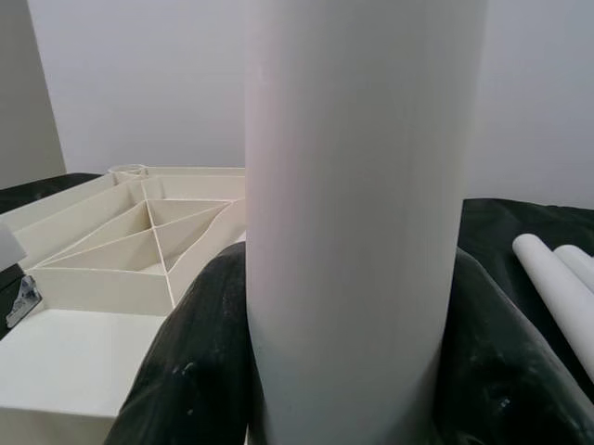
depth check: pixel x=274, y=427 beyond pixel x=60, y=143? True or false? false
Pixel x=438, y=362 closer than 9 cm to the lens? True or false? true
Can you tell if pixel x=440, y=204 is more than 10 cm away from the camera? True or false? false
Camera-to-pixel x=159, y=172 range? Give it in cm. 55.2 cm
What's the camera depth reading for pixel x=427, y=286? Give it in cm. 5.6 cm
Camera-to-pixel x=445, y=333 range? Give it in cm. 6.2 cm
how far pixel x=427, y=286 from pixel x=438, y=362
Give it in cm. 1.6 cm
